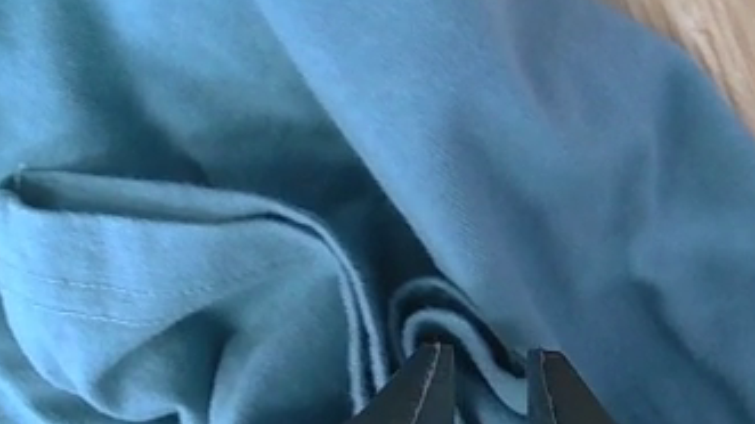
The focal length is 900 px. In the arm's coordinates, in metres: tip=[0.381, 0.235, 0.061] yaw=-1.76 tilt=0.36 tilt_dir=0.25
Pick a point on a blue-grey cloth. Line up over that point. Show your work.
Blue-grey cloth: at (156, 133)
Going straight down, the gripper lands at: (495, 326)
Offset right in the picture ≈ -0.071 m
Offset up in the picture ≈ 0.022 m
Picture right, in the arm's axes = (cos(yaw), sin(yaw)) = (cos(-1.76), sin(-1.76)) = (-0.188, -0.982)
Picture up, in the arm's axes = (-sin(yaw), cos(yaw)) = (0.982, -0.188)
Move = offset right · picture right + offset up · picture up = -0.071 · (-0.188, -0.982) + 0.022 · (0.982, -0.188) = (0.035, 0.066) m
Goal = tip + move = (0.381, 0.235) + (0.035, 0.066) = (0.416, 0.301) m
Distance to move = √(0.035² + 0.066²) = 0.075 m
Lined up before the move (within 0.02 m)? 0.075 ≥ 0.02, so no
